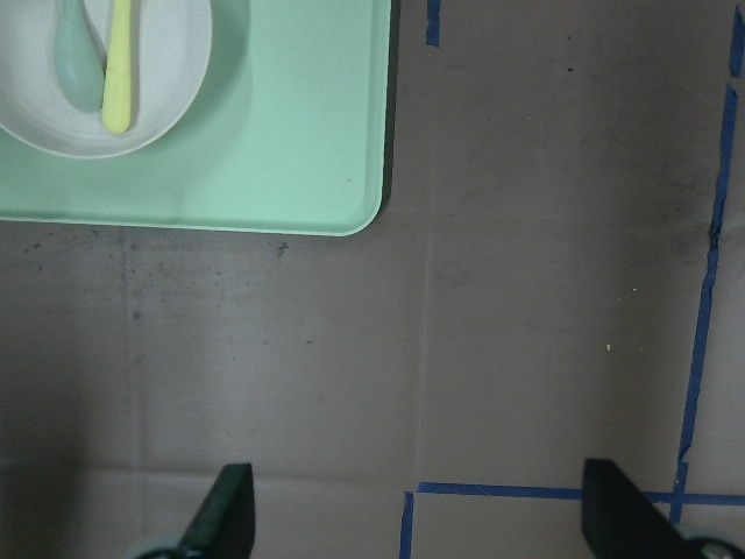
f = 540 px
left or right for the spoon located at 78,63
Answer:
The spoon located at 78,63 lies to the gripper's left.
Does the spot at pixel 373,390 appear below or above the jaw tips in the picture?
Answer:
The spot at pixel 373,390 appears above the jaw tips in the picture.
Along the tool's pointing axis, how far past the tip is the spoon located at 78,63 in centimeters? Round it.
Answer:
The forward offset of the spoon located at 78,63 from the gripper's fingertips along the approach axis is 28 centimetres.
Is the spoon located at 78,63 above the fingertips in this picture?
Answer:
Yes.
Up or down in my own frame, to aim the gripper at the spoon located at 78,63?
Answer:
To aim directly at the spoon located at 78,63, the end effector must shift, in its own frame, up.
